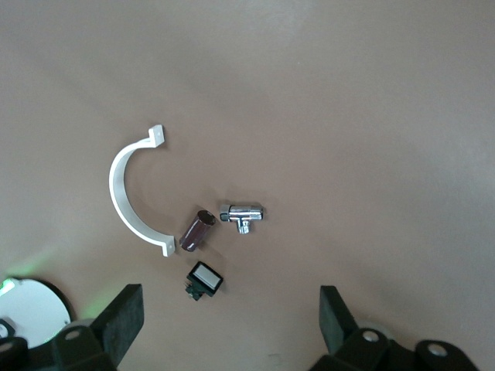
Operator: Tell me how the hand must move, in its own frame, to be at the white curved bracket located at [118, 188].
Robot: 193 millimeters left, 36 millimeters up, 300 millimeters forward.
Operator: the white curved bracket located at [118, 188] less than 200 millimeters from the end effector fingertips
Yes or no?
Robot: No.
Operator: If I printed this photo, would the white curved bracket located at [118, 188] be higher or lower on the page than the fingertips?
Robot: Higher.
